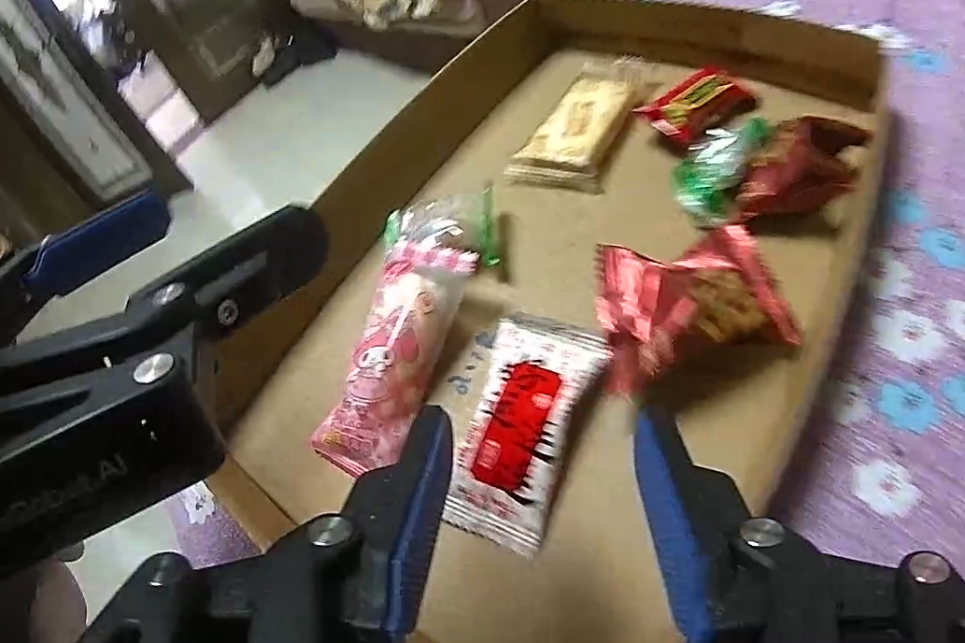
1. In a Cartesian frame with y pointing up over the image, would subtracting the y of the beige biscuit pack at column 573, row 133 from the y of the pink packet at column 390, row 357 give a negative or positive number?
negative
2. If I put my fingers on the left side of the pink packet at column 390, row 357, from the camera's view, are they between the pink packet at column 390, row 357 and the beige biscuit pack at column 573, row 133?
no
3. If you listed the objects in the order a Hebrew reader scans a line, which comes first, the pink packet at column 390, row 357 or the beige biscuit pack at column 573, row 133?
the beige biscuit pack
